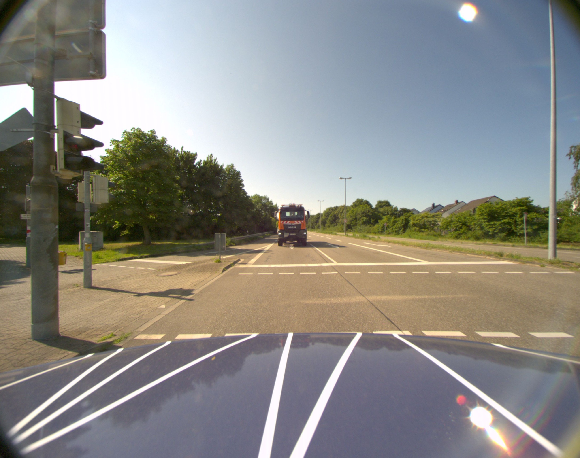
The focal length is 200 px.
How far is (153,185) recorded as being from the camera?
641 inches

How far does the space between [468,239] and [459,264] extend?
24.6m

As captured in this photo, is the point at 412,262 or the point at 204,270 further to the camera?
the point at 412,262

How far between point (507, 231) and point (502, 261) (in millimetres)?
20512

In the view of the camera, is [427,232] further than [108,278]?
Yes

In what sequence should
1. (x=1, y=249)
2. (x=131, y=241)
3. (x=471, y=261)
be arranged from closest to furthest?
(x=471, y=261) → (x=1, y=249) → (x=131, y=241)

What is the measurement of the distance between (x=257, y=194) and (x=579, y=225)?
52.5 m

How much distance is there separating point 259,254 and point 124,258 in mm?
7472

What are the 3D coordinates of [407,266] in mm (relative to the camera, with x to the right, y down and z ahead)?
(4786, 1421, 8359)

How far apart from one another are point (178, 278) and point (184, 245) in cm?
1242

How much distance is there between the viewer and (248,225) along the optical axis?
41.5 metres

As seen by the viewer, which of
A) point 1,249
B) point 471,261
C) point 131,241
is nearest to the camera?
point 471,261

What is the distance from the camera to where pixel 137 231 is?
26.1m

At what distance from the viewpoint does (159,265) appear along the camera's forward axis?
9887mm

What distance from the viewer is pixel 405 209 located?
71.1 m

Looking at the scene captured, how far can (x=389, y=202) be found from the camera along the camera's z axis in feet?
251

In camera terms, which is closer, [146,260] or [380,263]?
[380,263]

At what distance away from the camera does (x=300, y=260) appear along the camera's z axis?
10123 millimetres

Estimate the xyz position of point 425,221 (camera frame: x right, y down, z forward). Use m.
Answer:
(25.82, -1.96, 39.12)

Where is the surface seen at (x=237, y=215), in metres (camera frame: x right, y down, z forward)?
(-7.85, -2.33, 29.91)

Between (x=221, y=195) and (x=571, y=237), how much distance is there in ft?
122

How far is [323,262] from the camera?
30.8ft

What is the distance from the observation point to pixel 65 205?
22782mm
